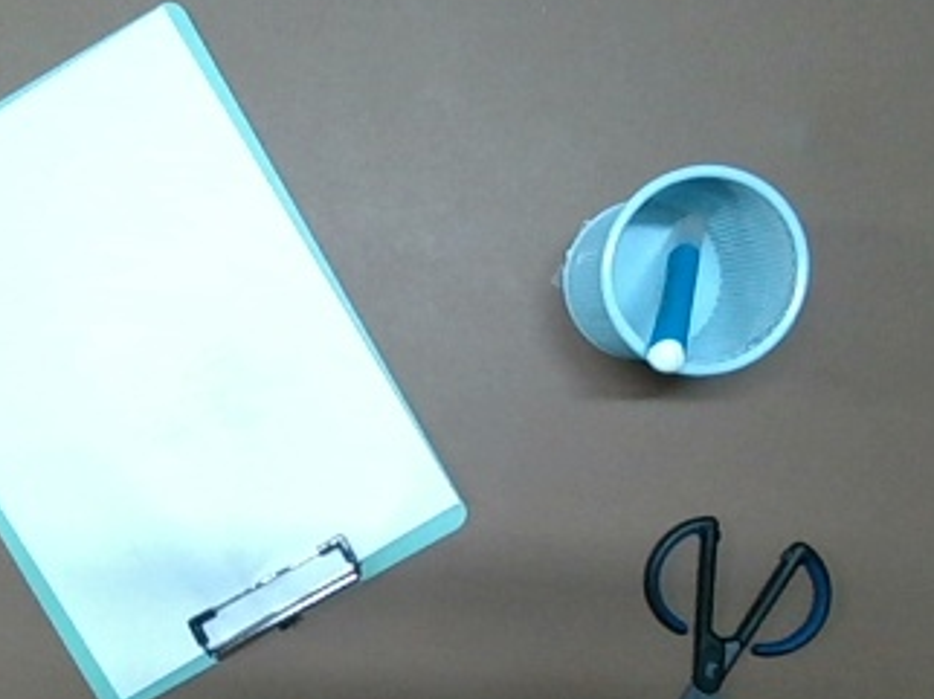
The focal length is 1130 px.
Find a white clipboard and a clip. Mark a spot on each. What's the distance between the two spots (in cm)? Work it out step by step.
White clipboard: at (97, 282), depth ≈ 58.3 cm
Clip: at (291, 593), depth ≈ 59.0 cm
Difference in the image plane ≈ 19.1 cm
Depth difference = 59.0 - 58.3 = 0.7 cm
Total distance = sqrt(difference in the image plane^2 + depth difference^2) = sqrt(19.1^2 + 0.7^2) = 19.1 cm
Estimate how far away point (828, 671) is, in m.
0.59
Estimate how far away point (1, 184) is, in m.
0.58
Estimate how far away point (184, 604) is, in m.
0.60
